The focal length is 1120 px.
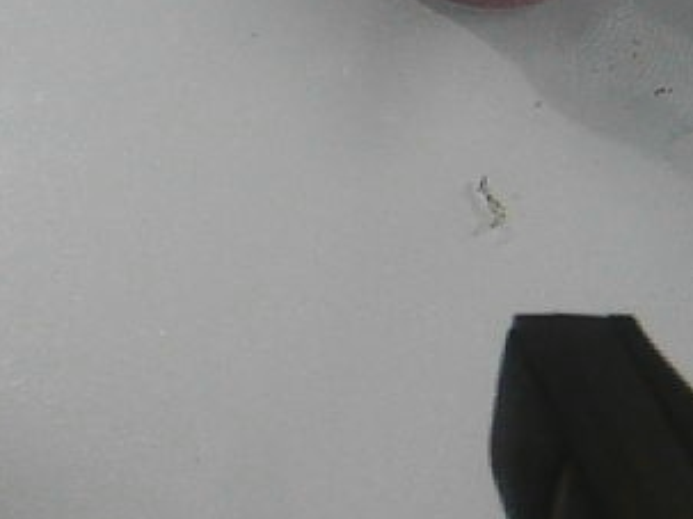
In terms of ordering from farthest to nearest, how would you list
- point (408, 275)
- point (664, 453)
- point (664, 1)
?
1. point (664, 1)
2. point (408, 275)
3. point (664, 453)

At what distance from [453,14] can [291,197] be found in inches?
3.46

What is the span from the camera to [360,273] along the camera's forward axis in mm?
347

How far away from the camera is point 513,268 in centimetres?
35.0

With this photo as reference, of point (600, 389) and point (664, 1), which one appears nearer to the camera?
point (600, 389)

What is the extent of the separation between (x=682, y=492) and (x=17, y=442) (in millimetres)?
264

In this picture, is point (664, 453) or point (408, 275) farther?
point (408, 275)

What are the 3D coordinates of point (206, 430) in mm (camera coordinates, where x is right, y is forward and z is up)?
(-40, 327, -49)

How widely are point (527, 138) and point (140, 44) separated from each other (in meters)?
0.13

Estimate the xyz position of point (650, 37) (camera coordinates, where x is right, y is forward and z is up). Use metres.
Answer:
(0.101, 0.382, 0.075)

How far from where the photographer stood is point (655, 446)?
94 millimetres

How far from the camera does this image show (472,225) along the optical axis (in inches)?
13.94

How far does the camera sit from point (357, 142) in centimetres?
36.2

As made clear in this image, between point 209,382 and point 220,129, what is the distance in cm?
8.3

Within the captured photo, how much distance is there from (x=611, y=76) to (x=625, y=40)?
1.5cm

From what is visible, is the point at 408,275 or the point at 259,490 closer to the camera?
the point at 259,490

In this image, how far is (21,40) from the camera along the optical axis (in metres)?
0.37

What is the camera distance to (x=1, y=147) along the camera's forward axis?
0.35m

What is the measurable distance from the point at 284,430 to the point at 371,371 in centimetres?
3.1

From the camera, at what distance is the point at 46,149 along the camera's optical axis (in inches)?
13.94

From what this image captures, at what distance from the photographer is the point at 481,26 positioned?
0.38 meters

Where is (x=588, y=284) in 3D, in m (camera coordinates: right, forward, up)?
(0.072, 0.350, -0.007)

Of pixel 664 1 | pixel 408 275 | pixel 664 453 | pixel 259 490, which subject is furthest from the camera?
pixel 664 1
